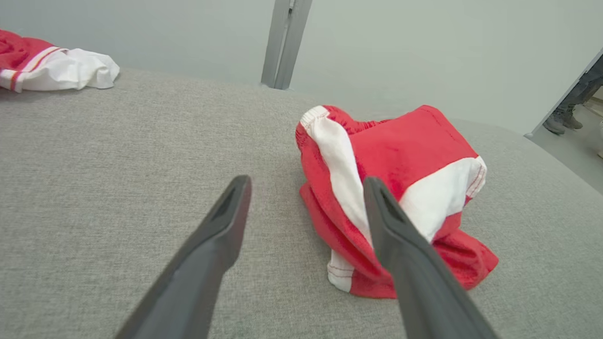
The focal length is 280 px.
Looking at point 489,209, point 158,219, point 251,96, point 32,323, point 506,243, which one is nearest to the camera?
point 32,323

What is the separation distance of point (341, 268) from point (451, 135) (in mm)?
166

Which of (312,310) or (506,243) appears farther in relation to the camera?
(506,243)

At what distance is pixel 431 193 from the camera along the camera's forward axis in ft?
0.619

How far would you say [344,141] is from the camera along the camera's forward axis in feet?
0.594

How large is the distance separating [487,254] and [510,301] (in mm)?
46

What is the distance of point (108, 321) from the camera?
0.464 ft

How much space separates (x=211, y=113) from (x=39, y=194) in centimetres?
16.6

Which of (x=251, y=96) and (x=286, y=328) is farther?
(x=251, y=96)

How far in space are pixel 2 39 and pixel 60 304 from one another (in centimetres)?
30.5

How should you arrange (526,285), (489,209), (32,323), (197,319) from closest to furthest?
(197,319), (32,323), (526,285), (489,209)

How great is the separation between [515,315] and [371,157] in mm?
170

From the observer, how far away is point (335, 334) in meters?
0.168

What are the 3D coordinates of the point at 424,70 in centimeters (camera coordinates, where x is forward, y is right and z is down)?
(77.9, 34.6, -28.1)

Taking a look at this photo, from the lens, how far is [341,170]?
173 mm

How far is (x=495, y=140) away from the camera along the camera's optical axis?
19.37 inches

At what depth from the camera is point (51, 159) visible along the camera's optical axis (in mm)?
204

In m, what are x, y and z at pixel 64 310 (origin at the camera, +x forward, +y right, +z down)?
(0.139, -0.123, 0.073)

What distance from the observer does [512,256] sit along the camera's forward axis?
26.0 centimetres

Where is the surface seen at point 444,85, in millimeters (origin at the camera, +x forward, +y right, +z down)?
(827, 428, -254)

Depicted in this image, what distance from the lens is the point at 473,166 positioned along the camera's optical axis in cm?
23.8

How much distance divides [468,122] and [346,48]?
1.111 ft

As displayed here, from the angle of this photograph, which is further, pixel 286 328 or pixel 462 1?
pixel 462 1
